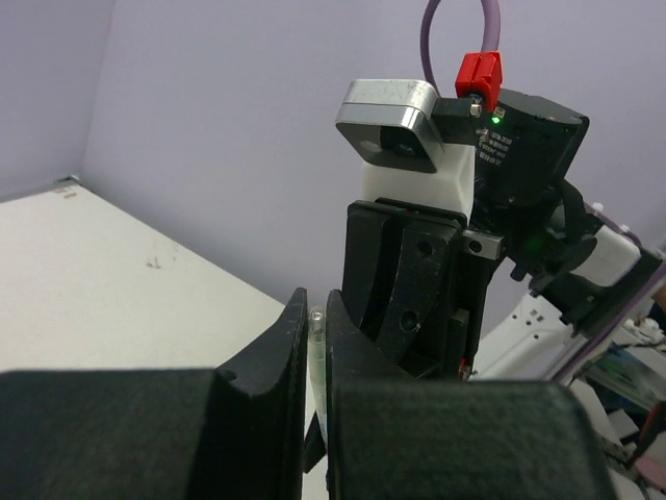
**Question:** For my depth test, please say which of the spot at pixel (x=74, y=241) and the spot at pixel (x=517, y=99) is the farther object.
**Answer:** In terms of distance to the camera, between the spot at pixel (x=74, y=241) and the spot at pixel (x=517, y=99) the larger belongs to the spot at pixel (x=74, y=241).

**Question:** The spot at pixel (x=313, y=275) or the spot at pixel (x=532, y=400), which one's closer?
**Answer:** Of the spot at pixel (x=532, y=400) and the spot at pixel (x=313, y=275), the one in front from the camera's view is the spot at pixel (x=532, y=400).

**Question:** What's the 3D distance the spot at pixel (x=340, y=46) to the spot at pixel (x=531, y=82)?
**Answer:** A straight line from the spot at pixel (x=340, y=46) to the spot at pixel (x=531, y=82) would be 12.1 inches long.

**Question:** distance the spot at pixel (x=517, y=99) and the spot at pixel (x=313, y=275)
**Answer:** Measured point to point, the spot at pixel (x=517, y=99) and the spot at pixel (x=313, y=275) are 25.0 inches apart.

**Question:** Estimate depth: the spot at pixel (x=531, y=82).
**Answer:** The depth of the spot at pixel (x=531, y=82) is 23.8 inches.

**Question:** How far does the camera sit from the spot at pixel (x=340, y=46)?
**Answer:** Relative to the camera, the spot at pixel (x=340, y=46) sits at a depth of 26.4 inches.

